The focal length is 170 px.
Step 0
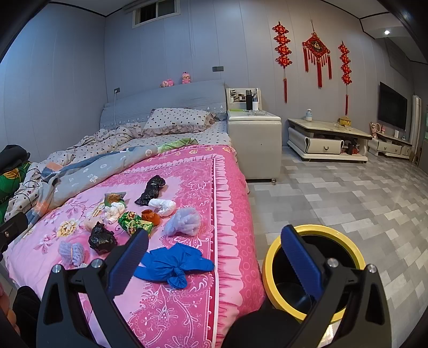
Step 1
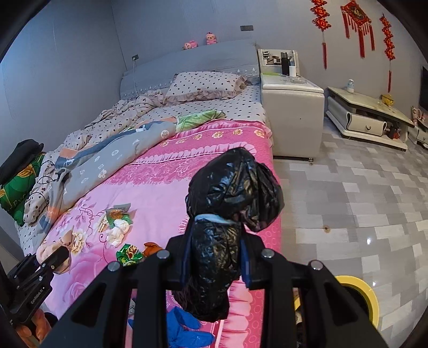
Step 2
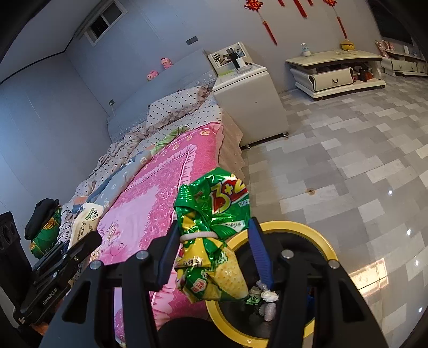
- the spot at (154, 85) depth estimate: 1.87 m
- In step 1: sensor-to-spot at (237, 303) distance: 0.22 m
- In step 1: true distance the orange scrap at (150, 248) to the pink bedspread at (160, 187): 0.23 m
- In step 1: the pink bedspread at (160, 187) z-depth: 0.50 m
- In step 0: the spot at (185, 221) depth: 0.31 m
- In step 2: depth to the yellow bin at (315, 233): 0.27 m
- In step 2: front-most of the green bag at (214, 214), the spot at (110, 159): The green bag at (214, 214)
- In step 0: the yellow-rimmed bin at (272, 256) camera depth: 0.32 m
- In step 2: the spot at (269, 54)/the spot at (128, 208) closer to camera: The spot at (128, 208)
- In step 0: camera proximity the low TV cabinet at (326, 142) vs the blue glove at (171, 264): The blue glove
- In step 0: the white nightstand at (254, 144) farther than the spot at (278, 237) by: 0.96 m
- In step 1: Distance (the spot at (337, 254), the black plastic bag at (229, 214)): 0.92 m
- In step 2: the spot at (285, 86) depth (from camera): 1.88 m
